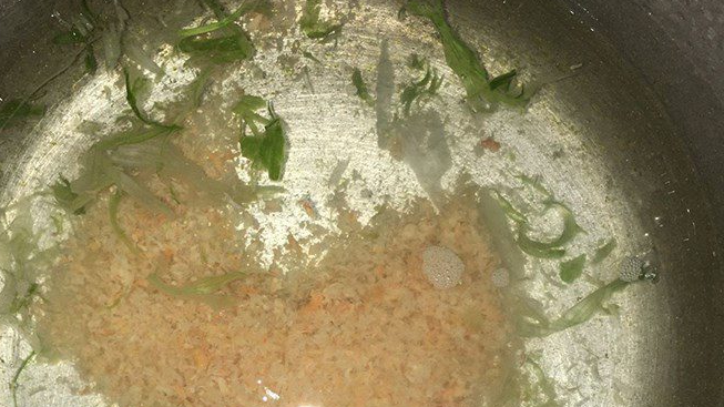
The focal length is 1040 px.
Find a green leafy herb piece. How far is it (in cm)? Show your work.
Pixel: (470, 62)
Edges: (414, 0), (519, 108)
Apparent size = sqrt((519 - 414)^2 + (108 - 0)^2) = 151 px
Real size ≈ 3.5 cm
Distance from the camera = focal length * real size / apparent size = 1040 * 3.5 / 151 = 24.1 cm
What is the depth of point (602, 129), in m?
0.24
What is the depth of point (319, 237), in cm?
23.3
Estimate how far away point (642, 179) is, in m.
0.24
